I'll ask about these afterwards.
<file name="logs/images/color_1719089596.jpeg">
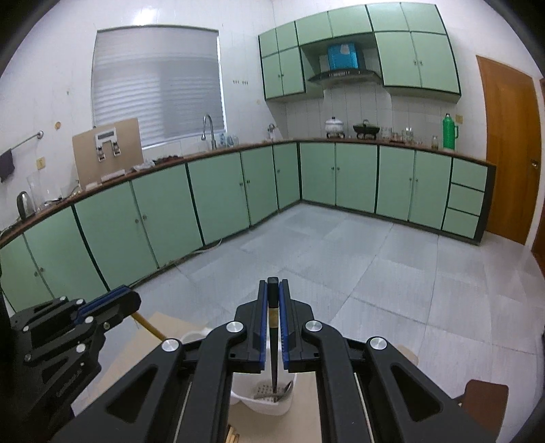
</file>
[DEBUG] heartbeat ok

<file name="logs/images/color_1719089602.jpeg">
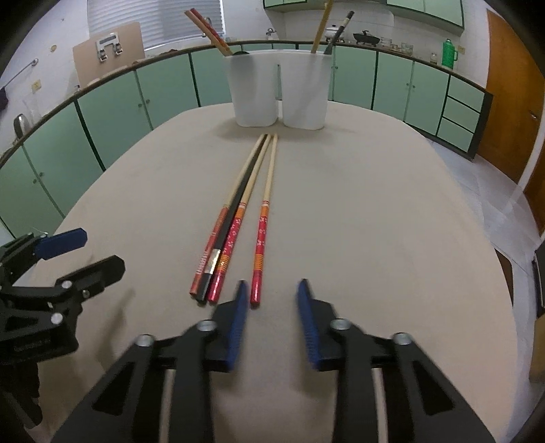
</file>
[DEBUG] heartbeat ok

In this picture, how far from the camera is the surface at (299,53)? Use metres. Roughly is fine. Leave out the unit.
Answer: 0.2
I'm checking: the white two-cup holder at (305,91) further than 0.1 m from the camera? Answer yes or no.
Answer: yes
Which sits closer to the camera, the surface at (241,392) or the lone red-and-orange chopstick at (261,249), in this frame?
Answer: surface at (241,392)
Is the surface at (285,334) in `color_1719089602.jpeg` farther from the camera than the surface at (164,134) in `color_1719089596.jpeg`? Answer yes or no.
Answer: no
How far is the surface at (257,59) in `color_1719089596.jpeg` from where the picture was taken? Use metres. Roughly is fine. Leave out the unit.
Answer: 2.1
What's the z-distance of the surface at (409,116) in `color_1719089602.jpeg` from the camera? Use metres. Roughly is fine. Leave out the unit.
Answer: 1.5
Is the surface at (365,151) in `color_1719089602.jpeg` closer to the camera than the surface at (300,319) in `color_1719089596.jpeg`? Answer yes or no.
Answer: no
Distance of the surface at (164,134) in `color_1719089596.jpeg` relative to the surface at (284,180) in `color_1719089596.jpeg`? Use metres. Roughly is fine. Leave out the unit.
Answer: 1.3
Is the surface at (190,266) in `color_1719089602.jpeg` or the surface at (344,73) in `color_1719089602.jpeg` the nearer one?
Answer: surface at (190,266) in `color_1719089602.jpeg`
